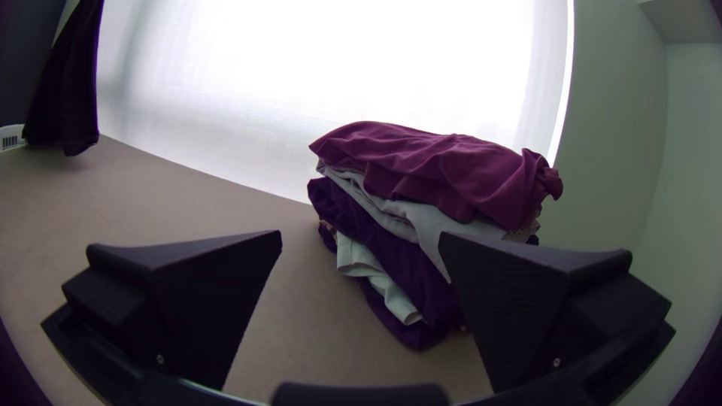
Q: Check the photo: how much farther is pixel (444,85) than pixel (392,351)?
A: Approx. 0.389 m.
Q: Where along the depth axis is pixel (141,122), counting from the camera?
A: Approx. 0.622 m.
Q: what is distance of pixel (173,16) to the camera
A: Approx. 0.541 m.
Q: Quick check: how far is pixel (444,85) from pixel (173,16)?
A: Approx. 0.858 m.
